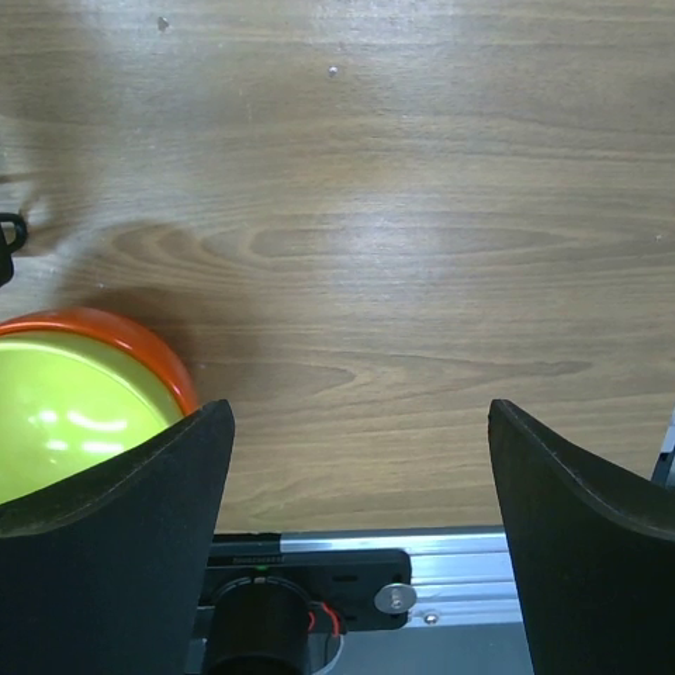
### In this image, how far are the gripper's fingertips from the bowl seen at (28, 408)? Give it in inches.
7.3

